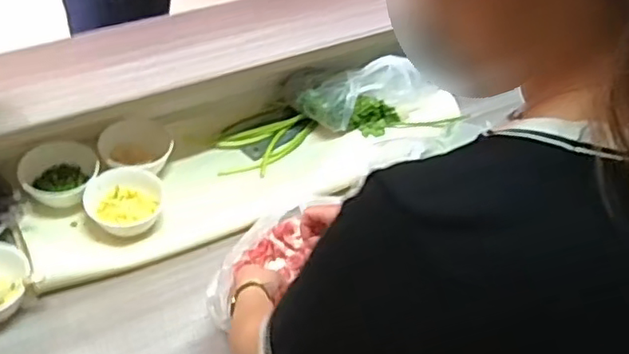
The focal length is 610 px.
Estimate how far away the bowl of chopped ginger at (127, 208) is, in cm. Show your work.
Endpoints: (82, 200), (162, 200)
Real size ≈ 12.9 cm
Size in the image = 162 − 82 = 80 px
Distance from the camera = focal length × real size ÷ size in the image = 610 × 12.9 ÷ 80 = 98.4 cm
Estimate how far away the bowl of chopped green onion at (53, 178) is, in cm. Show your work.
Endpoints: (16, 170), (98, 170)
Real size ≈ 13.3 cm
Size in the image = 98 − 16 = 82 px
Distance from the camera = focal length × real size ÷ size in the image = 610 × 13.3 ÷ 82 = 98.9 cm
